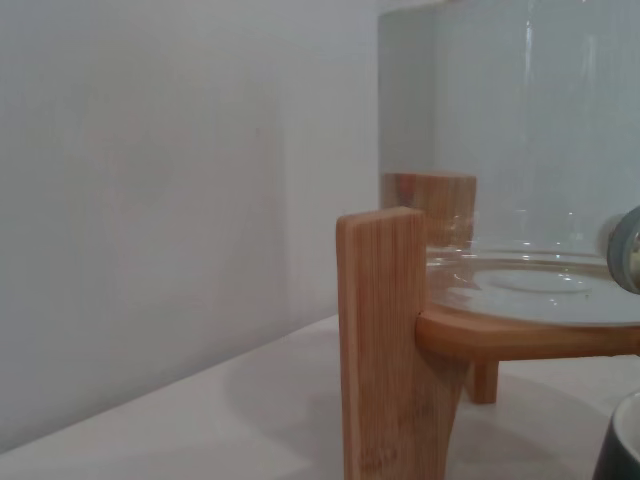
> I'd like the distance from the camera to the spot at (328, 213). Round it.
51cm.
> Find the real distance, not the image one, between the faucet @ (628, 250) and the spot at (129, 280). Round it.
29cm.
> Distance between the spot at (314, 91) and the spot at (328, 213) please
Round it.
10cm.
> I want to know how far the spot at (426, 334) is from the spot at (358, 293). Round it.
3cm.
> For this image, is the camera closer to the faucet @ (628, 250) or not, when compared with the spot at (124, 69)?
Yes.
